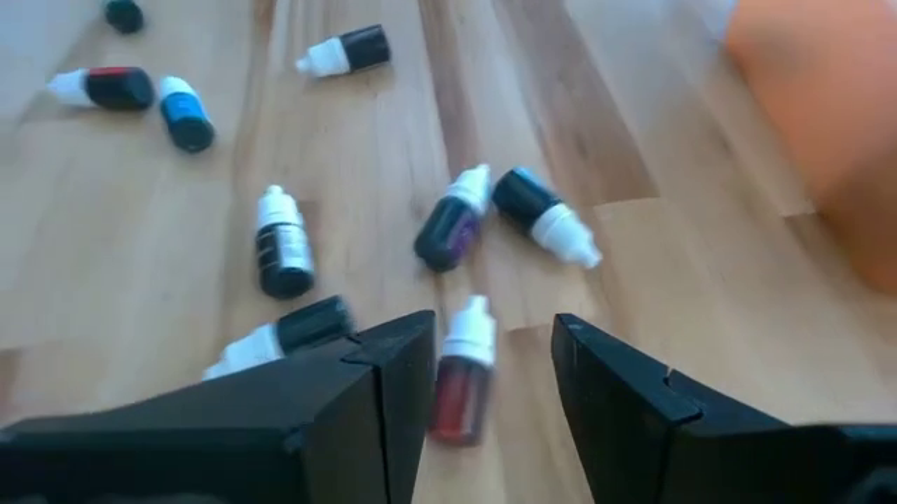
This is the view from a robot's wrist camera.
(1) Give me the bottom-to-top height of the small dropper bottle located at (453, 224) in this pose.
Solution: 17 mm.
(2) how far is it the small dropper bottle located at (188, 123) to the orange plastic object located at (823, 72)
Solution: 265 mm.
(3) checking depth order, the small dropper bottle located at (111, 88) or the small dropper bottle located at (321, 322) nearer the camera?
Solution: The small dropper bottle located at (321, 322).
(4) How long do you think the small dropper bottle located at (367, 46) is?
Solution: 50 mm.
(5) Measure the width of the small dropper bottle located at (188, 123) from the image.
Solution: 18 mm.
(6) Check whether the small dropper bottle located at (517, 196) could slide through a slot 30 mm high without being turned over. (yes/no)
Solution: Yes.
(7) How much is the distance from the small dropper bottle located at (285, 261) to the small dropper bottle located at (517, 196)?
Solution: 89 mm.
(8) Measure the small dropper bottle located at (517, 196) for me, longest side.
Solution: 50 mm.
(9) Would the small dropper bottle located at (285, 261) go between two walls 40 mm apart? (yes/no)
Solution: Yes.
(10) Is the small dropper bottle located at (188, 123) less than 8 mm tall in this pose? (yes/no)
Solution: No.
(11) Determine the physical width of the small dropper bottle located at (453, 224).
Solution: 18 mm.
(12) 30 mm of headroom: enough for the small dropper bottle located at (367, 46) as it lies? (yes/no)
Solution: Yes.
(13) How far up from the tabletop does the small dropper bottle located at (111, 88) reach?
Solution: 17 mm.
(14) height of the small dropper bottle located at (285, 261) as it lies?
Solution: 17 mm.
